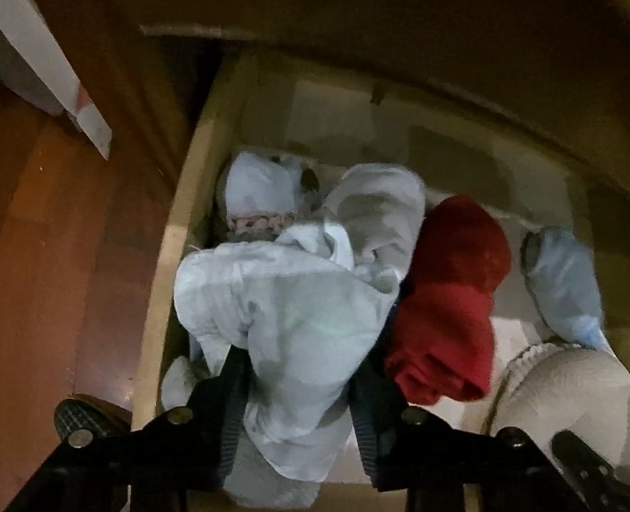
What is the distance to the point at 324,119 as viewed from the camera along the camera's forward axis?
0.234 m

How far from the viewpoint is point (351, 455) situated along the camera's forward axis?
0.193m

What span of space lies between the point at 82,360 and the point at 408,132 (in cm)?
51.0

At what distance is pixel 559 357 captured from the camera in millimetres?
207

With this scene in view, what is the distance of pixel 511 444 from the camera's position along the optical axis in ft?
0.213

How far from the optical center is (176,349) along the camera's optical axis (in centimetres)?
14.1

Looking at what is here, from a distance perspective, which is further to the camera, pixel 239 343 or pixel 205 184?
pixel 205 184

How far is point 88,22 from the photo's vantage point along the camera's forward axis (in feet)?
0.230

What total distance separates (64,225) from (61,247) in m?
0.036

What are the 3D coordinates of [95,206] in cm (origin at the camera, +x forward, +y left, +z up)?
(44.9, 34.2, 7.9)

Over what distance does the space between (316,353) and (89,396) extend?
479mm

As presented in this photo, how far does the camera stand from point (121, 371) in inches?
16.15

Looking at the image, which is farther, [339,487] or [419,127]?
[419,127]

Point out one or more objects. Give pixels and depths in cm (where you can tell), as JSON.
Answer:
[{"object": "red roll", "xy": [451, 299], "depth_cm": 15.0}, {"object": "light blue roll", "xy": [561, 282], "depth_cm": 20.6}, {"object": "white box", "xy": [35, 38]}, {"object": "pink band", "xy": [257, 225]}, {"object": "open wooden drawer", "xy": [165, 297], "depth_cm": 13.1}, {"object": "pale blue-white garment", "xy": [296, 315], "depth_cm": 10.2}]

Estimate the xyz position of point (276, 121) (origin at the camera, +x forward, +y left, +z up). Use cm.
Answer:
(22.7, 2.7, 9.5)

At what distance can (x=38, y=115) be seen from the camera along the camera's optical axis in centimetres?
46.0

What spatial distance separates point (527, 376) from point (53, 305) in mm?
601

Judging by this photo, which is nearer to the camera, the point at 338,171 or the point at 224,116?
the point at 224,116
